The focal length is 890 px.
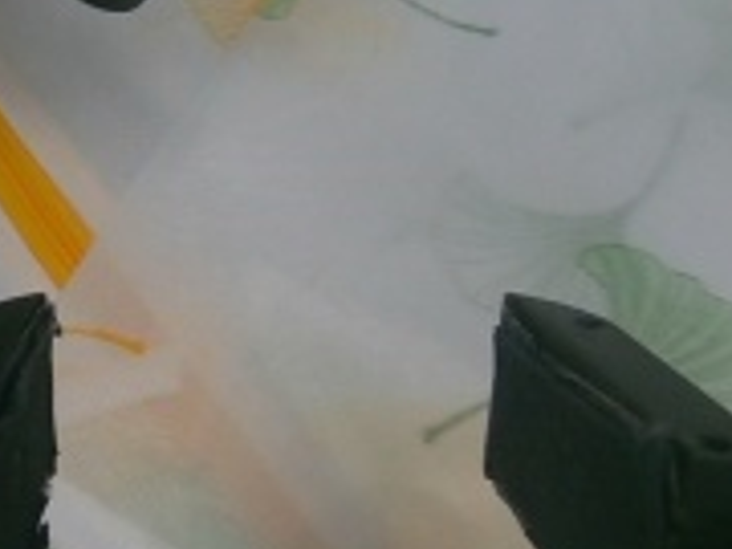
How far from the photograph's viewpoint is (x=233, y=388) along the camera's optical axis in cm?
16.1

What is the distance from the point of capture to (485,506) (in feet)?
0.498

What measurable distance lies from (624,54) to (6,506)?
0.173 m

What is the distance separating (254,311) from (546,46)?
9.1cm

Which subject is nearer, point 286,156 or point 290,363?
point 290,363

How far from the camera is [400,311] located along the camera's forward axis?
17.1cm

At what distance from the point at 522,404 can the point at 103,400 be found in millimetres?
90

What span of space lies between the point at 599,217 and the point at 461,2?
65 millimetres

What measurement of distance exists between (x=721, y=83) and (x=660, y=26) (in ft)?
0.064

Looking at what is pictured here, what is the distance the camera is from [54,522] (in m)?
0.146

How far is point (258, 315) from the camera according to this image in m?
0.170

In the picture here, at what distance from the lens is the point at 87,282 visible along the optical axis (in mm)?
172

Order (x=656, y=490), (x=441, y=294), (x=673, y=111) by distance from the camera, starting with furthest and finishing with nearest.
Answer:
1. (x=673, y=111)
2. (x=441, y=294)
3. (x=656, y=490)

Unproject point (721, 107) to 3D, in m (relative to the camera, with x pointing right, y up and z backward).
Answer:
(0.071, 0.034, -0.200)

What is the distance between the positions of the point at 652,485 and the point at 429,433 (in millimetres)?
83

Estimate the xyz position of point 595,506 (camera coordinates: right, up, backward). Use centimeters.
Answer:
(2.0, -2.1, -8.4)

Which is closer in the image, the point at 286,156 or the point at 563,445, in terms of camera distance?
the point at 563,445

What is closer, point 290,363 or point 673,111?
point 290,363

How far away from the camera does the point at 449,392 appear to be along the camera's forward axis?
0.163 m

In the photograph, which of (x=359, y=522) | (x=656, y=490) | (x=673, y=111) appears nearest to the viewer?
(x=656, y=490)

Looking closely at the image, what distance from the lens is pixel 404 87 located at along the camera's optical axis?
0.659ft

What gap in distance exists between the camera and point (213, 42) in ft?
0.681

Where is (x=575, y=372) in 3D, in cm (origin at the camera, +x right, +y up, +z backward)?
(1.9, -0.9, -8.9)
